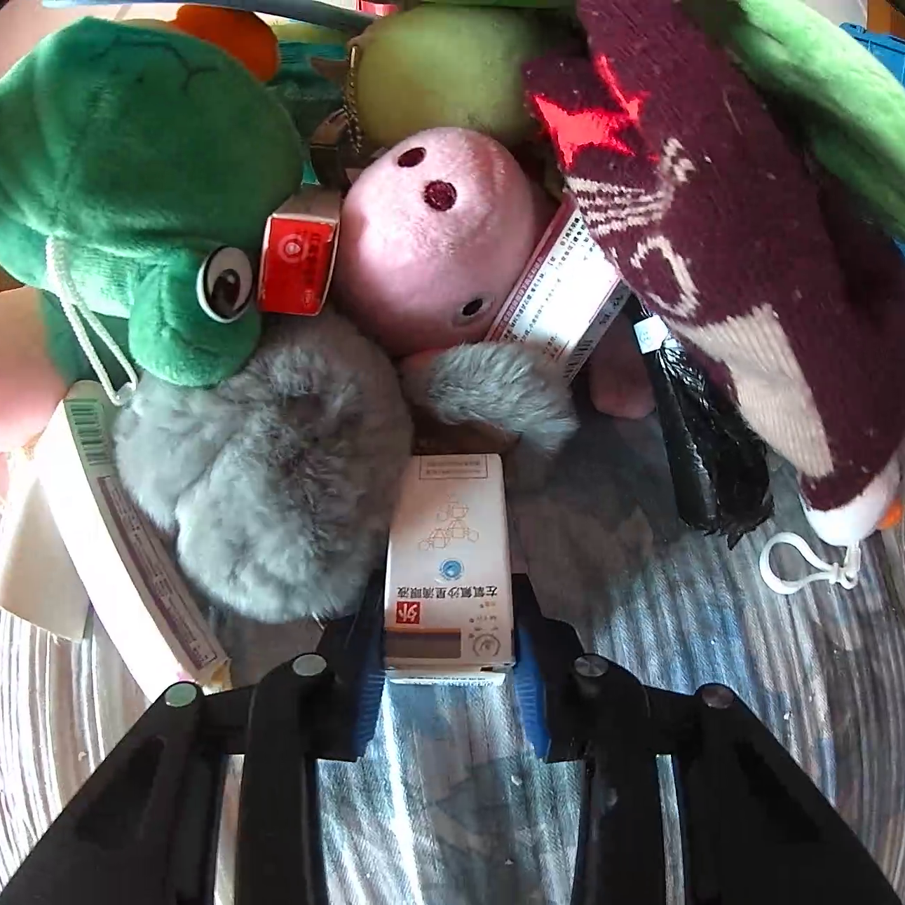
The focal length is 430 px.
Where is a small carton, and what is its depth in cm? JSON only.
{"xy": [448, 583], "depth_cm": 10.3}
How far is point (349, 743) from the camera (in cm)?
6.5
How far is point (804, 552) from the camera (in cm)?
11.9
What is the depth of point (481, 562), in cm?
10.6
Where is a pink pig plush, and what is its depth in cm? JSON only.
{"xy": [444, 219], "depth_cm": 8.6}
